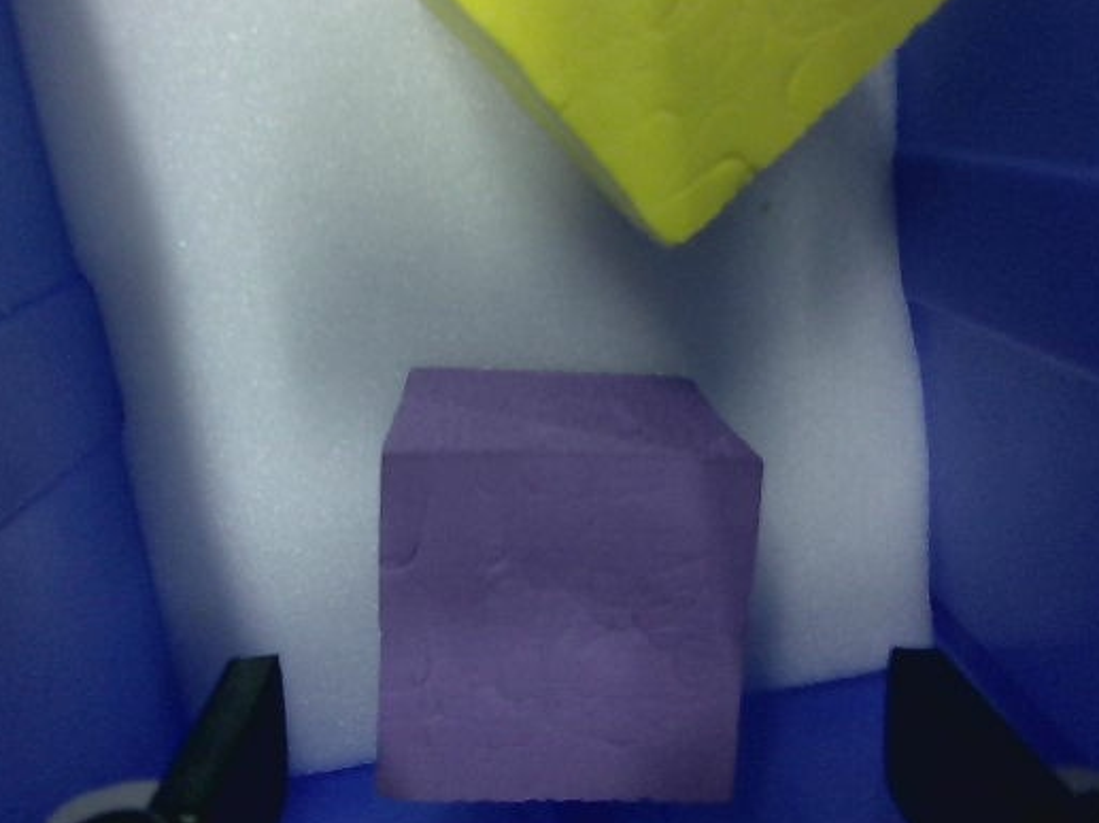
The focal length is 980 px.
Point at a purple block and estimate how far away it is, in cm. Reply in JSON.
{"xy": [558, 611], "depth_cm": 15.8}
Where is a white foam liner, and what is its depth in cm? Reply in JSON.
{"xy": [241, 237], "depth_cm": 20.2}
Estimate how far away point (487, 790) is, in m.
0.16
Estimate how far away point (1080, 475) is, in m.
0.16
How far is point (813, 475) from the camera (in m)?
0.21
